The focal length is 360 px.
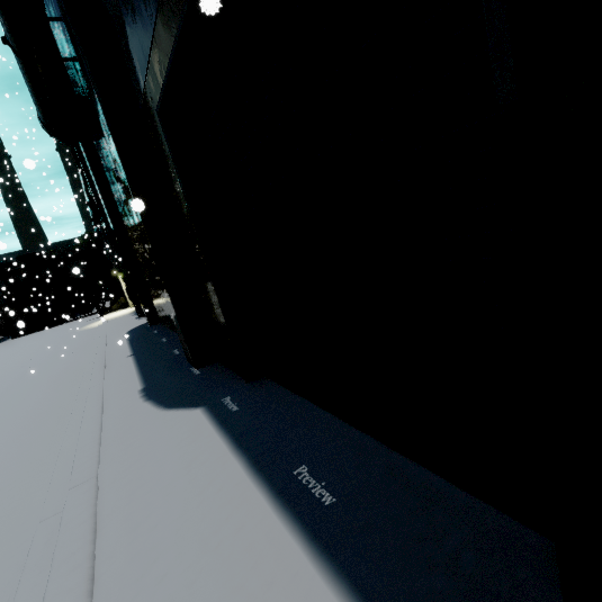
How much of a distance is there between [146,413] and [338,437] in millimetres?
3774

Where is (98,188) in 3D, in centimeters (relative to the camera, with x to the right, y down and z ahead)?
(-870, -475, 1550)

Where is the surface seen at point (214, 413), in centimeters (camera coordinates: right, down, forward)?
(-130, 171, 528)

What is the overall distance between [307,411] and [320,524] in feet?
6.18

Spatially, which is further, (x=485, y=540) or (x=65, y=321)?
(x=65, y=321)

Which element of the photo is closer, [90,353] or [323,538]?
[323,538]

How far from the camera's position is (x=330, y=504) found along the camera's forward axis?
2935mm

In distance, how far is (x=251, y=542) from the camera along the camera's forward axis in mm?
2749

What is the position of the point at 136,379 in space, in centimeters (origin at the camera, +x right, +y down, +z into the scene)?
(-387, 188, 828)

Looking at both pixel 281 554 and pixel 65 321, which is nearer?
pixel 281 554

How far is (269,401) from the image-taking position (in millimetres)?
5201

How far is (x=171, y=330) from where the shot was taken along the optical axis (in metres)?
13.8

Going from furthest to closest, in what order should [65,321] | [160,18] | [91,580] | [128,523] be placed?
[65,321] → [160,18] → [128,523] → [91,580]

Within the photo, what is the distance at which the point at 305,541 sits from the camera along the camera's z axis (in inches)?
104

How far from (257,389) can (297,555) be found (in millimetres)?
3304

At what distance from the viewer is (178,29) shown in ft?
12.3

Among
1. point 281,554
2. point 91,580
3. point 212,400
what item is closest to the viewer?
point 281,554

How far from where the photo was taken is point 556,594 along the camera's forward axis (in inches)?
74.4

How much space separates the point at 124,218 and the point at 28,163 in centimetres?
987

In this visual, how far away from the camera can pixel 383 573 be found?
7.35ft

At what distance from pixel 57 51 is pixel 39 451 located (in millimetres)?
16001

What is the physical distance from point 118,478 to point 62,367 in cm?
1208

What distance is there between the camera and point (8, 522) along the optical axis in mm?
4365
